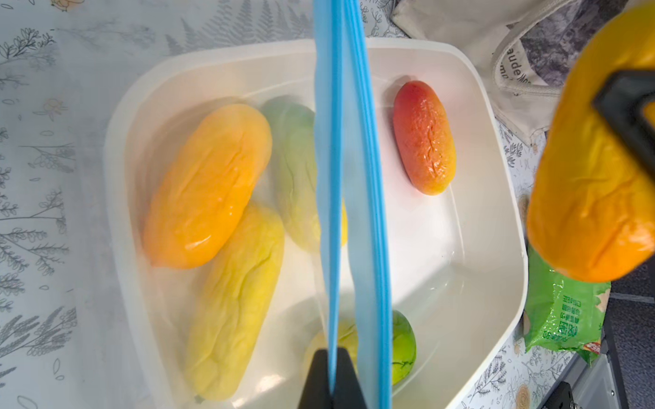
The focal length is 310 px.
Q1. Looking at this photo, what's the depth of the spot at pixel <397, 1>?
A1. 37.5 centimeters.

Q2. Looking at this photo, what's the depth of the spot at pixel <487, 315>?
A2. 34.4 centimeters.

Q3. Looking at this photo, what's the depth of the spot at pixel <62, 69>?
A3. 19.5 centimeters.

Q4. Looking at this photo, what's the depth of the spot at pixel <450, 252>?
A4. 40.4 centimeters.

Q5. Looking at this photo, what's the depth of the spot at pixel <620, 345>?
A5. 65.1 centimeters.

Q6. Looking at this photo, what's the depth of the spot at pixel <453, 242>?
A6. 40.8 centimeters.

